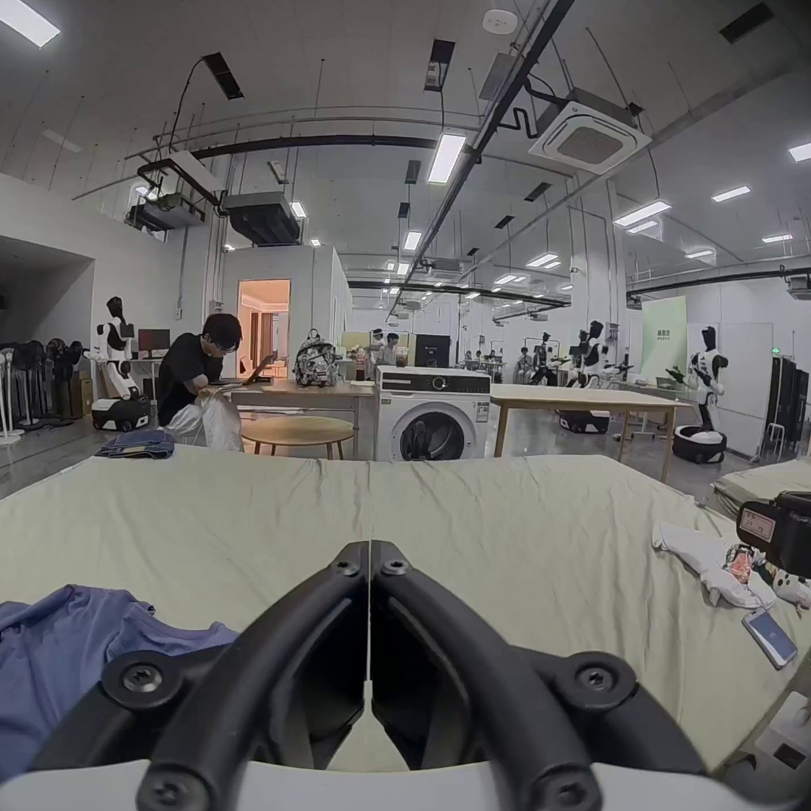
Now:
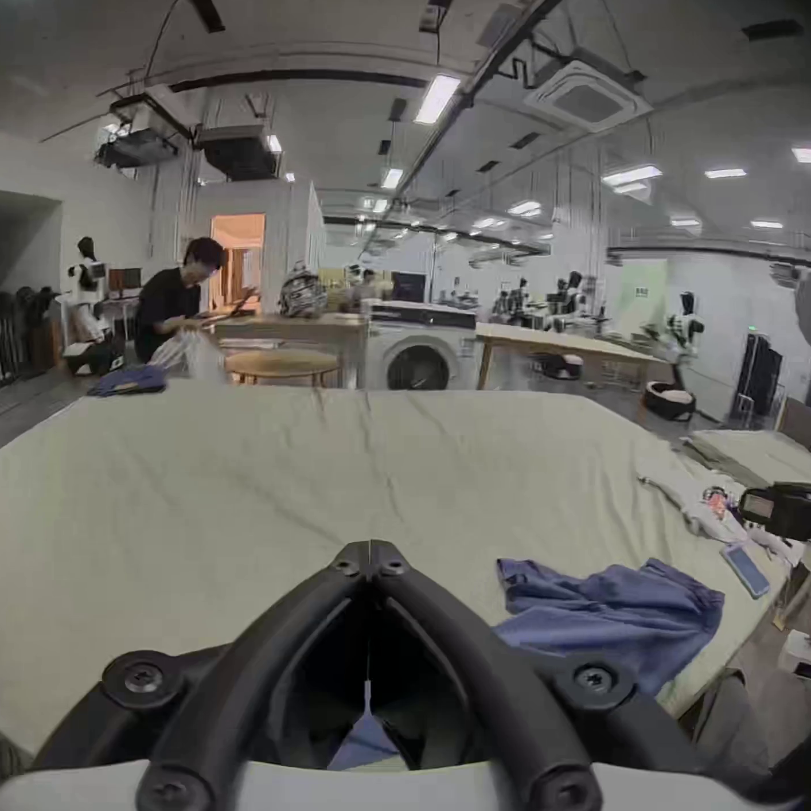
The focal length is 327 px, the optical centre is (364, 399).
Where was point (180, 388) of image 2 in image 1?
[185, 454]
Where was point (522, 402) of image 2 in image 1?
[531, 470]
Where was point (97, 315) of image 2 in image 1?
[125, 373]
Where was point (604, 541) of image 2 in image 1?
[603, 624]
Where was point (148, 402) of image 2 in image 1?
[153, 466]
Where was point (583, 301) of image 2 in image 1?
[605, 351]
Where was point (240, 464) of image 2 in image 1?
[226, 537]
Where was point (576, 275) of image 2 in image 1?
[596, 325]
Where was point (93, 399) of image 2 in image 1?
[102, 459]
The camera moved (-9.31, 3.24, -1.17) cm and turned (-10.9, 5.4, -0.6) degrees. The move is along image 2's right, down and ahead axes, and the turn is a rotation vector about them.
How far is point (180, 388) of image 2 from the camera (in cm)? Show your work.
Same point in image 1: (185, 454)
Lens distortion: too large to triangulate
Depth ≈ 100.8 cm
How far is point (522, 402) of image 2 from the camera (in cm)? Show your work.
Same point in image 1: (531, 470)
Lens distortion: too large to triangulate
Depth ≈ 114.0 cm
